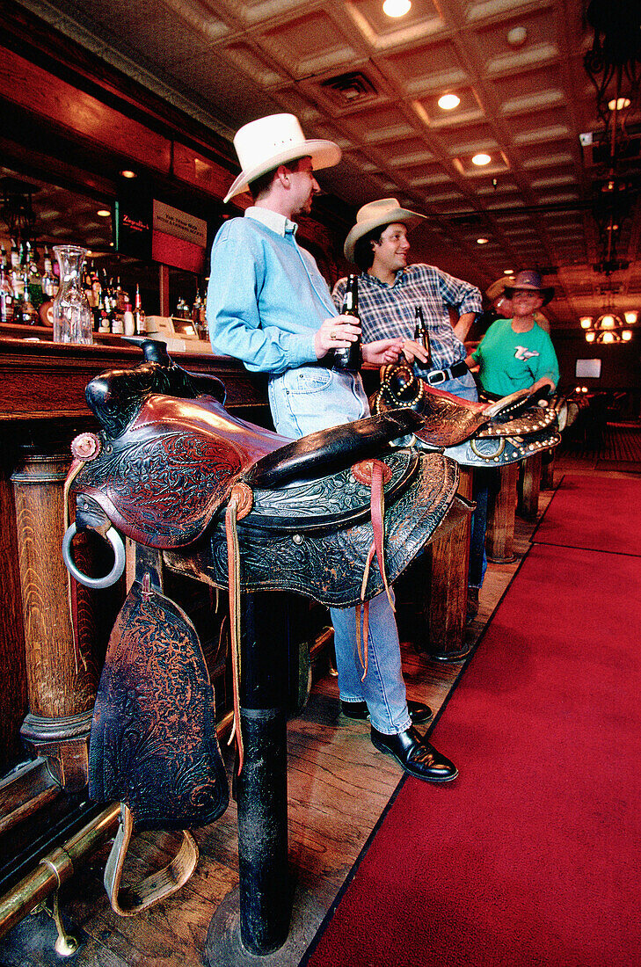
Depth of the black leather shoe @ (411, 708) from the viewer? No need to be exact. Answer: 164 centimeters
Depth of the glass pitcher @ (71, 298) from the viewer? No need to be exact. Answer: 159 centimeters
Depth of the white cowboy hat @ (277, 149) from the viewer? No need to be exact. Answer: 154 centimeters
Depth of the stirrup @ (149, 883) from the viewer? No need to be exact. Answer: 108 centimeters
